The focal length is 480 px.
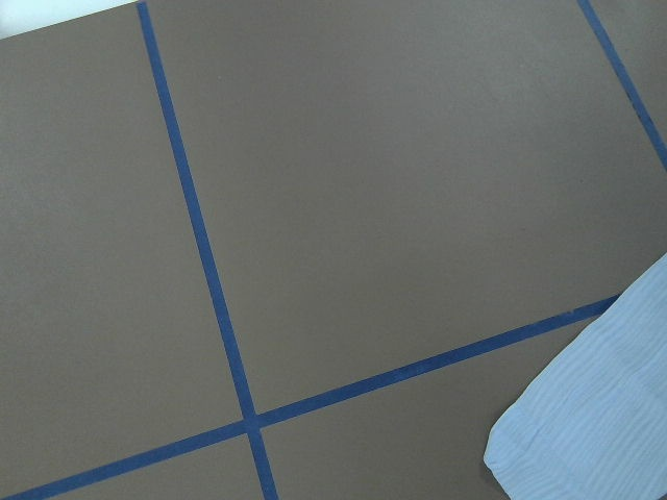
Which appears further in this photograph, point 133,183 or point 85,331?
point 133,183

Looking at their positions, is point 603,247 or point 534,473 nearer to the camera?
point 534,473

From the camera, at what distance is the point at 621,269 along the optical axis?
397 mm

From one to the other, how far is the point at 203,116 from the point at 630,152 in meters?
0.374

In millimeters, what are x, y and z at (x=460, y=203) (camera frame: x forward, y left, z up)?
(410, -107, 42)

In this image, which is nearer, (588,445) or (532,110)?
(588,445)

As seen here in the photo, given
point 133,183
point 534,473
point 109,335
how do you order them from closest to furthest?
point 534,473, point 109,335, point 133,183

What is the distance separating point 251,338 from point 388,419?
0.123m

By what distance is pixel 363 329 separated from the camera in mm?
386

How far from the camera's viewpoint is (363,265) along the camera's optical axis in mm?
398

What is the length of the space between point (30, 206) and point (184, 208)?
0.429ft

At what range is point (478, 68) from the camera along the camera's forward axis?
0.438 meters

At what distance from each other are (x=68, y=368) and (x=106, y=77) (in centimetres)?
25.5

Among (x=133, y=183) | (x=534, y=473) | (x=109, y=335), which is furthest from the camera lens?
(x=133, y=183)

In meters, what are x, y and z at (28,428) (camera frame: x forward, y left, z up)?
(0.369, 0.233, -0.134)

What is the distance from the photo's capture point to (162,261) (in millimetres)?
398

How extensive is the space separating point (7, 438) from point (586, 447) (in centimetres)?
43.9

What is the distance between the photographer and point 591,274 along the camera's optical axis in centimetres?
39.6

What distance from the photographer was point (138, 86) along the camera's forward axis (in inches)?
17.09

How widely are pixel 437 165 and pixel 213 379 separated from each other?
256mm

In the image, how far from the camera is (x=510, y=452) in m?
0.361

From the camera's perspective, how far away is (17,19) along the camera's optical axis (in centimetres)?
45.4

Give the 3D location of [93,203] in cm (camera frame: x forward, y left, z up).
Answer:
(40.9, 20.3, 4.2)
